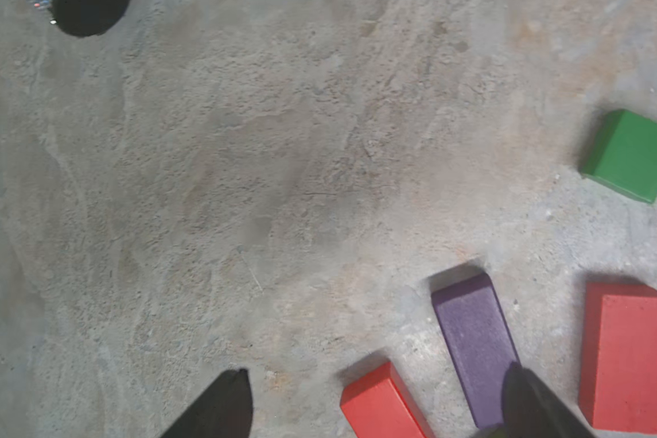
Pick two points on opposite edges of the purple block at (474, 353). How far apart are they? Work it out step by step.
Physical size ≈ 2.8 cm
Edge pixels: (453, 361), (512, 341)
Apparent size = √((512 − 453)² + (361 − 341)²) = 62 px
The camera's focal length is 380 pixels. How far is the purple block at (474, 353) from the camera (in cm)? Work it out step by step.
Distance from the camera = focal length × physical size / apparent size = 380 × 2.8 / 62 = 17.2 cm
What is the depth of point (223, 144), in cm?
19.0
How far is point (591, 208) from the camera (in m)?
0.180
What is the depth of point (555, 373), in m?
0.186
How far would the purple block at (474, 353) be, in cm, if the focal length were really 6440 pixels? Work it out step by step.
Distance from the camera = focal length × physical size / apparent size = 6440 × 2.8 / 62 = 290.8 cm
